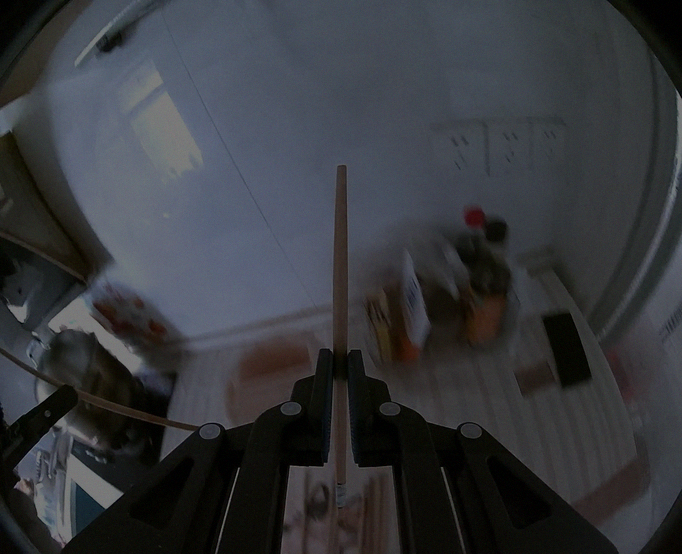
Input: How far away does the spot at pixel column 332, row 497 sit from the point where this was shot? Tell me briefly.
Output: About 12.5 inches.
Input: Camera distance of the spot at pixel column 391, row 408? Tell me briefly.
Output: It's 3.1 inches away.
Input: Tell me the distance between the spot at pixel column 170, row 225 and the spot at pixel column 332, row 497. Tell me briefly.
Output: Around 20.1 inches, point to point.
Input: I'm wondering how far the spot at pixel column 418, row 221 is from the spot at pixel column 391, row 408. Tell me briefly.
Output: I get 14.1 inches.
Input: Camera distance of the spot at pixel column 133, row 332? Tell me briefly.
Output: Around 22.9 inches.
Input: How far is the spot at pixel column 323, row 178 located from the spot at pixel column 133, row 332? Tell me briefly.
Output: That's roughly 26.9 inches.
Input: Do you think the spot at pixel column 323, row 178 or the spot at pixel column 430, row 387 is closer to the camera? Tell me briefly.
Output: It's the spot at pixel column 323, row 178.
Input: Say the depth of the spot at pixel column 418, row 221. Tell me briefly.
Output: 15.3 inches from the camera.
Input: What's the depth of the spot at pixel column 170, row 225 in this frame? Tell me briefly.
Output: Its depth is about 14.3 inches.
